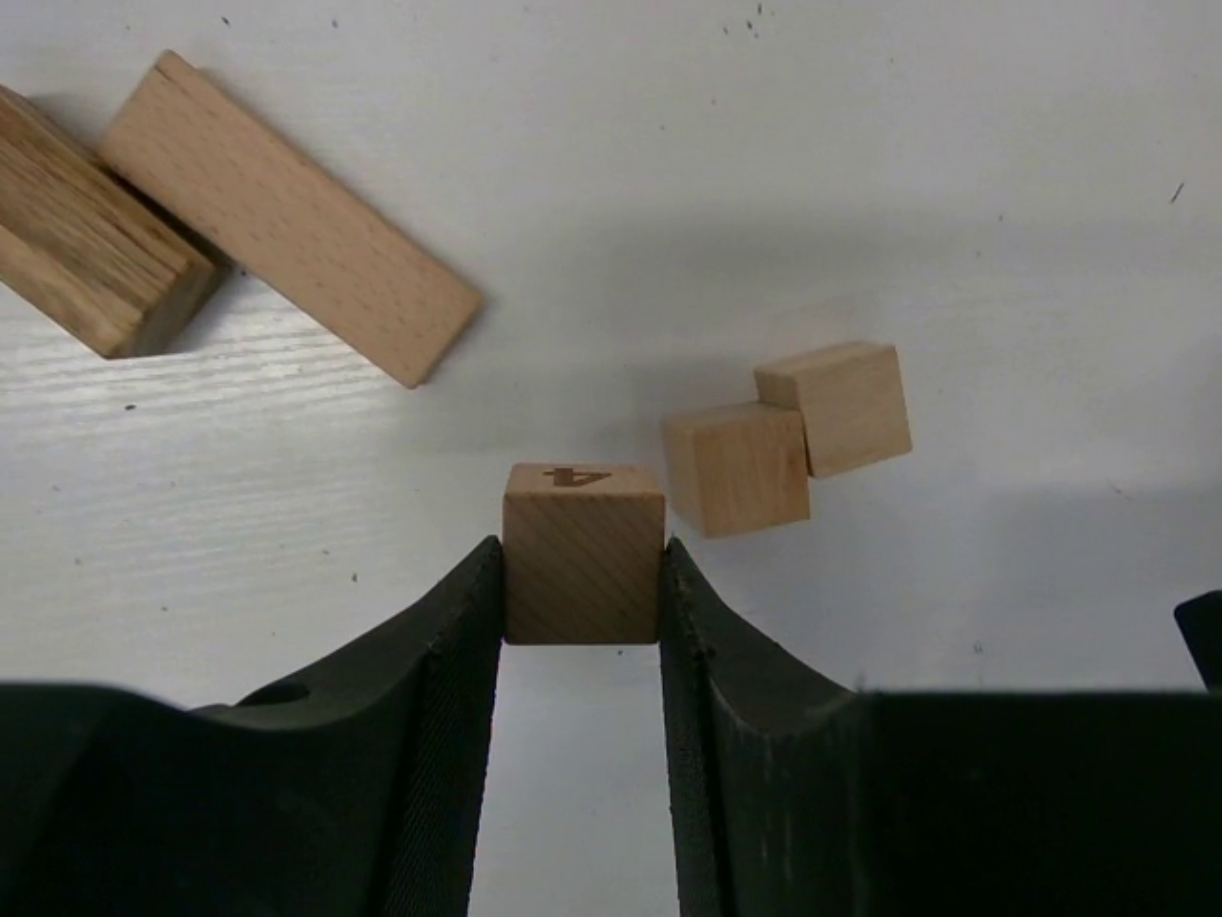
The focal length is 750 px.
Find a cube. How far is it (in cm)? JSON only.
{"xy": [583, 526], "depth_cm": 13.6}
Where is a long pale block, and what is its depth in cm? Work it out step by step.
Pixel: (180, 138)
Edges: (252, 271), (326, 174)
Apparent span = √((326 − 252)² + (271 − 174)²) = 122 px
Real span ≈ 2.9 cm
Distance from the camera = focal length × real span / apparent span = 750 × 2.9 / 122 = 17.8 cm
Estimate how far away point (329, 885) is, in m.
0.063
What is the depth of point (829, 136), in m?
0.214
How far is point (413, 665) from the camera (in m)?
0.084
